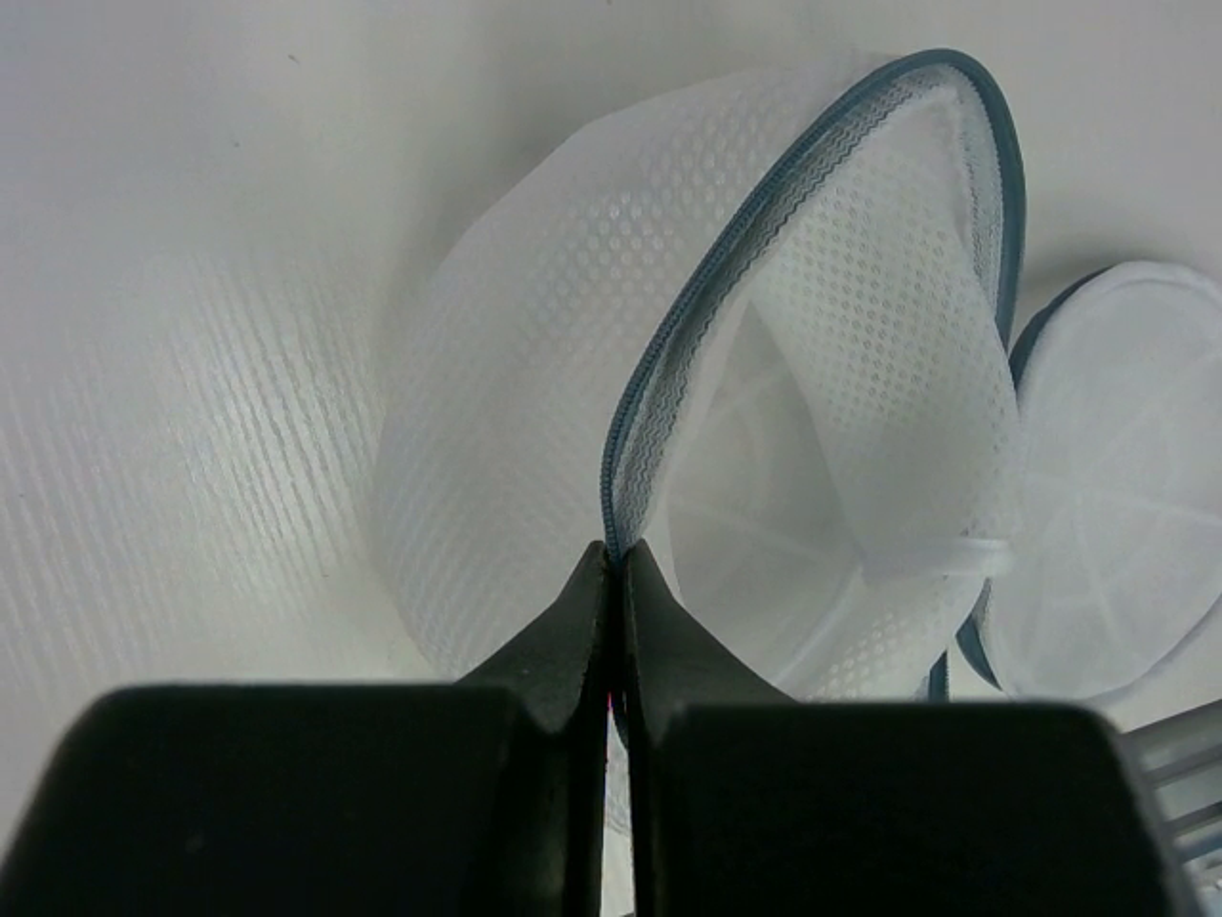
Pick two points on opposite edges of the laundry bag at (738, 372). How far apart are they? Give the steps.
Physical size ≈ 16.3 cm
Opposite edges: (398, 366), (1009, 377)
Size in the image = √((1009 − 398)² + (377 − 366)²) = 611 px
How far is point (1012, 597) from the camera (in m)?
0.280
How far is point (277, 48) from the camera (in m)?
0.188
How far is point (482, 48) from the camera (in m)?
0.200
